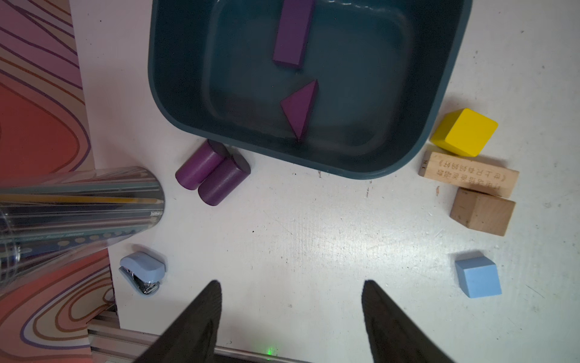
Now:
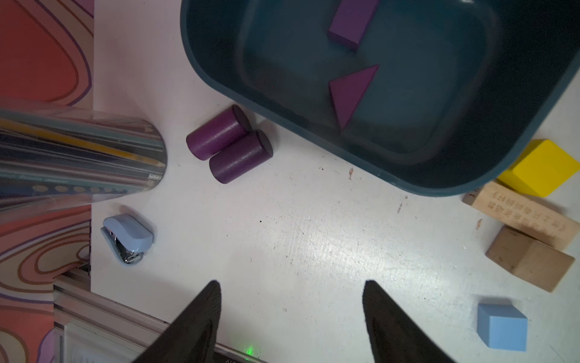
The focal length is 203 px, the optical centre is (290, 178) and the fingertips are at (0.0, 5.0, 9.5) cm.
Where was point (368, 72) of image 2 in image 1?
[309, 87]
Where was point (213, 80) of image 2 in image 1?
[183, 125]
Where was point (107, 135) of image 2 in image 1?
[110, 187]
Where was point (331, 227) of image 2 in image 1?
[313, 223]
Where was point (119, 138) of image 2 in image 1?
[120, 187]
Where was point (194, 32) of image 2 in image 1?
[161, 87]
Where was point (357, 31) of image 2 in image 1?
[296, 53]
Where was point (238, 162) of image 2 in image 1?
[221, 184]
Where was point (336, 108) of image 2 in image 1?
[290, 122]
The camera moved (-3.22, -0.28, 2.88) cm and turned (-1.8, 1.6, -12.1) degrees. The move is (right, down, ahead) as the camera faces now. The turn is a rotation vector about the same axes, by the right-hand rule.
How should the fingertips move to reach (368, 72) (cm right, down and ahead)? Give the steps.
Match in image 1: (309, 87)
Lens distortion: small
With the camera's turn undone = (309, 87) rotated by (1.8, -1.6, 12.1) degrees = (323, 85)
Parallax in x = 323 - 368 = -45 px
Pixels from centre = 323 - 290 = 33 px
Depth = (focal length · move right - pixels from centre · move ahead) / parallax = (203 · (-3.22) - 33 · 2.88) / (-45) = (-653.66 - 95.04) / (-45) = -748.7 / (-45) = 16.6 cm
Right of the camera ≈ 6.3 cm
Down from the camera ≈ -8.1 cm
Offset = (right, down, depth) - fingertips = (6.3, -8.1, 16.6) - (0.0, 5.0, 9.5) = (6.3, -13.1, 7.1) cm
Between the fingers? no
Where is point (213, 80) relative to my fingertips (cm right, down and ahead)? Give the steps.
Match in image 1: (183, 125)
Lens distortion: small
With the camera's turn undone = (183, 125) rotated by (1.8, -1.6, 12.1) degrees = (189, 95)
Parallax in x = 189 - 213 = -24 px
Pixels from centre = 189 - 290 = -101 px
Depth = (focal length · move right - pixels from centre · move ahead) / parallax = (203 · (-3.22) - (-101) · 2.88) / (-24) = (-653.66 - (-290.88)) / (-24) = -362.78 / (-24) = 15.1 cm
Right of the camera ≈ -5.8 cm
Down from the camera ≈ -6.8 cm
Offset = (right, down, depth) - fingertips = (-5.8, -6.8, 15.1) - (0.0, 5.0, 9.5) = (-5.8, -11.8, 5.6) cm
Between the fingers? no
